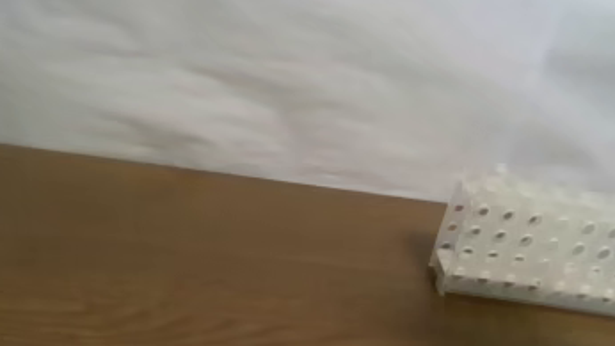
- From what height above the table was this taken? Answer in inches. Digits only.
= 10.0
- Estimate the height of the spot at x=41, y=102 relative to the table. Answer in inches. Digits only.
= 1.9
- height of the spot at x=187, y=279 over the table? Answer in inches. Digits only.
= 0.0
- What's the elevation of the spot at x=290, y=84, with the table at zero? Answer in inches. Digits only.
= 4.1
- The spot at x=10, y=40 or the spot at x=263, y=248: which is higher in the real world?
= spot at x=10, y=40
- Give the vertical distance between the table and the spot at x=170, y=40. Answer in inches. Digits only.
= 5.1
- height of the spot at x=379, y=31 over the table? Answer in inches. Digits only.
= 6.6
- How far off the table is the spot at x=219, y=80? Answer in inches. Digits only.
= 3.9
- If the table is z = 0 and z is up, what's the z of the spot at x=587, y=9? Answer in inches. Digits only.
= 8.6
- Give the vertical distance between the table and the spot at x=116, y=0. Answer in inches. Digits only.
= 6.2
